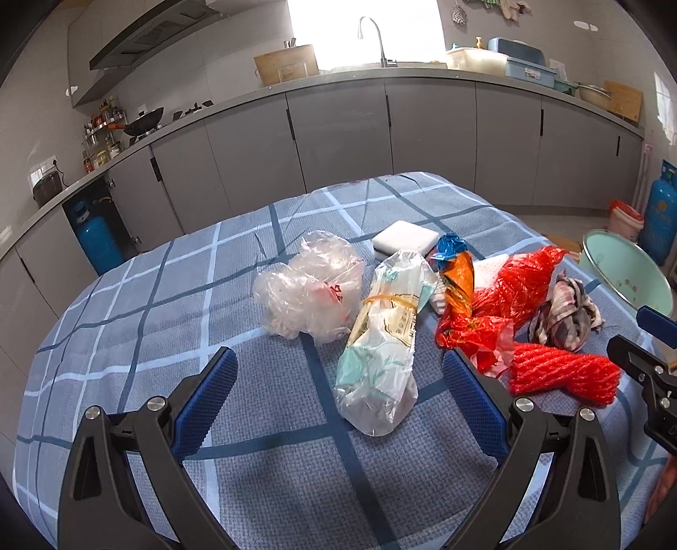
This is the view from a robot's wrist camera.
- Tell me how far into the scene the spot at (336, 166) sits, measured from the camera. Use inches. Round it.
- 44 inches.
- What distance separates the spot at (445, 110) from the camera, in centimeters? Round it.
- 91 centimeters.
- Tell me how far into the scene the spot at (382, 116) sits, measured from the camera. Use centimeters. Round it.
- 97 centimeters.
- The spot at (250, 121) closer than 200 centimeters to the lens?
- Yes.
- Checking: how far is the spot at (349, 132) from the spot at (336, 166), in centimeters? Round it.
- 18 centimeters.
